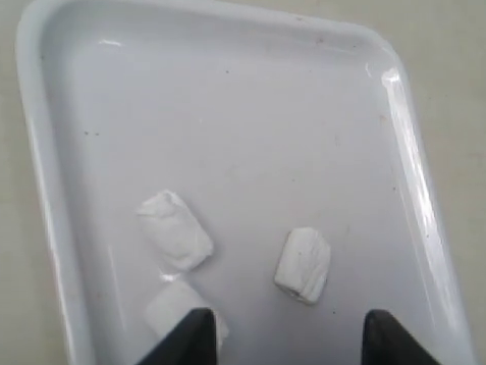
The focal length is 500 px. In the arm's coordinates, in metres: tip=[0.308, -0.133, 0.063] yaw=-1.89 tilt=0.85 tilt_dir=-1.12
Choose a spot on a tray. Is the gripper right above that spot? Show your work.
Tray: pixel (421, 202)
Spot straight below the gripper: (162, 332)
Error right in the picture ≈ 0.143 m
Error up in the picture ≈ 0.064 m
Picture right, in the arm's axes = (cos(yaw), sin(yaw)) = (cos(-1.89), sin(-1.89)) = (-0.314, -0.949)
Picture up, in the arm's axes = (-sin(yaw), cos(yaw)) = (0.949, -0.314)
Move = error right × picture right + error up × picture up = 0.143 × (-0.314, -0.949) + 0.064 × (0.949, -0.314) = (0.016, -0.156) m
Goal = tip + move = (0.308, -0.133) + (0.016, -0.156) = (0.324, -0.289) m
Distance to move = √(0.016² + (-0.156)²) = 0.157 m
Lined up (within 0.02 m)? 0.157 ≥ 0.02, so no
